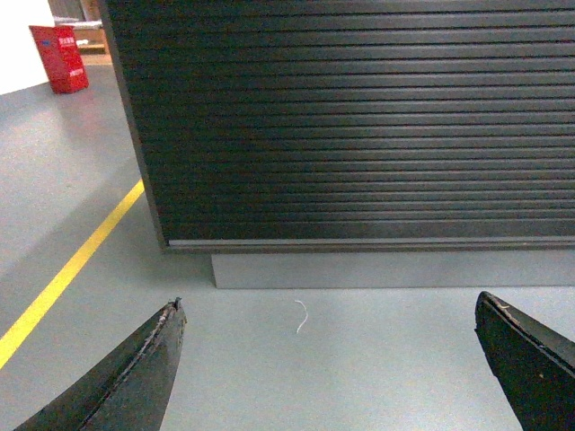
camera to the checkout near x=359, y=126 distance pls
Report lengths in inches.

Depth: 26.2 inches.

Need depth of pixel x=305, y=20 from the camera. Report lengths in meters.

It's 0.582 meters away.

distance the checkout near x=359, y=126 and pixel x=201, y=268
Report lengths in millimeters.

Looks like 575 millimeters.

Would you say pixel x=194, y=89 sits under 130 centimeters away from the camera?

Yep.

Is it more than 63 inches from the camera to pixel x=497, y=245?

Nope.

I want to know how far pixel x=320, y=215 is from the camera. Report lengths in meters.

Somewhere near 0.761 meters.

